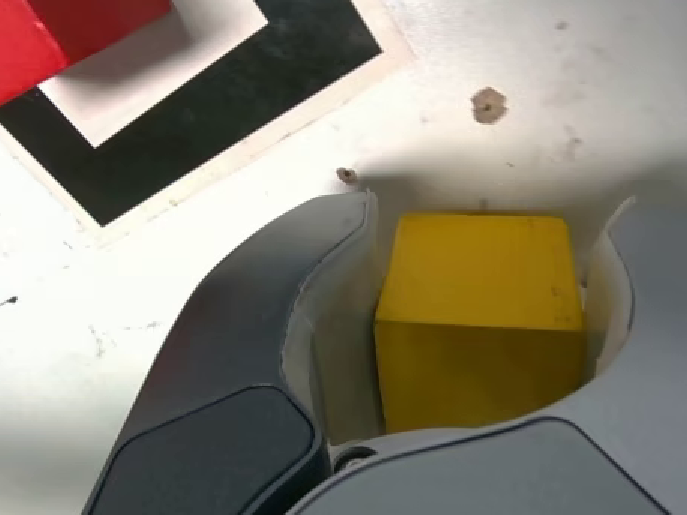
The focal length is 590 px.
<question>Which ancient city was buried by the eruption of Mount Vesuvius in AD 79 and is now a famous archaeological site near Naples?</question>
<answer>Pompeii</answer>
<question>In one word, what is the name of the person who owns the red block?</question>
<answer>Unknown</answer>
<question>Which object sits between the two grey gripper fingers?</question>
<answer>The yellow block</answer>
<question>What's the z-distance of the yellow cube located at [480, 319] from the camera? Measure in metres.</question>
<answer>0.109 m</answer>
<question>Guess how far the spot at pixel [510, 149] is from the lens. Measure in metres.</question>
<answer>0.135 m</answer>
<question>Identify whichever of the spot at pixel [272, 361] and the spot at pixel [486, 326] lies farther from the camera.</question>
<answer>the spot at pixel [486, 326]</answer>
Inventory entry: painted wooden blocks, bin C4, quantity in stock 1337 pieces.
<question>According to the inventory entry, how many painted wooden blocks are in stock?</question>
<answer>The inventory entry lists 1337 pieces in stock.</answer>
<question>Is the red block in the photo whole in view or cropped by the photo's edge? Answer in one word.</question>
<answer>Cropped</answer>
